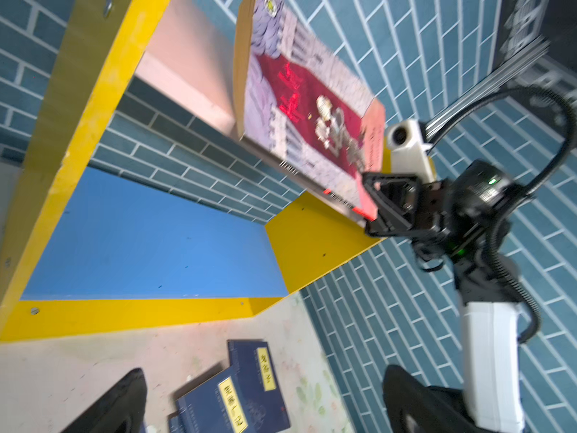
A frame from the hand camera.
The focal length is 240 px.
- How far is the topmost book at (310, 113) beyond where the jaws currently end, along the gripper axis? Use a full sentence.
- Measured along the approach axis, the fingertips are short of the topmost book at (310, 113) by 6.5 inches.
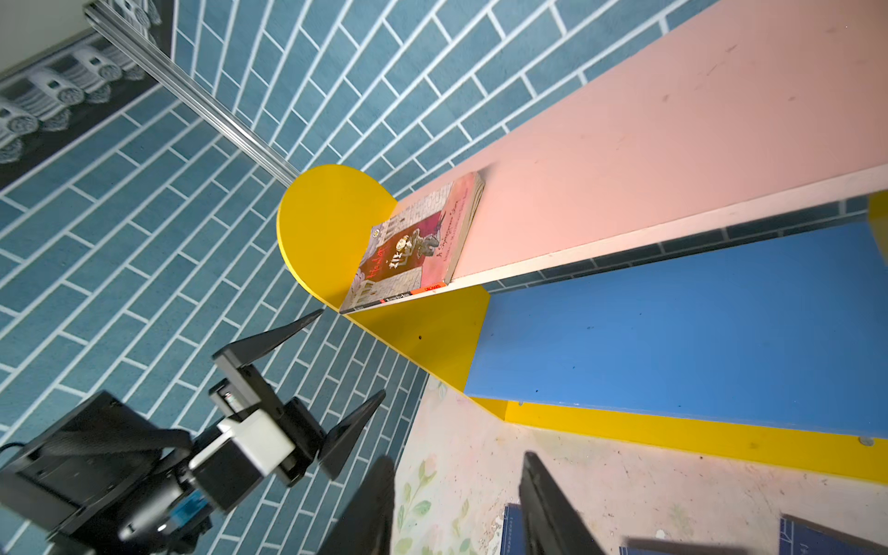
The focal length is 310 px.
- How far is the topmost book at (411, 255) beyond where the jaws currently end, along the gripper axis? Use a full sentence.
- Measured along the approach axis, the fingertips are short of the topmost book at (411, 255) by 10.0 inches.
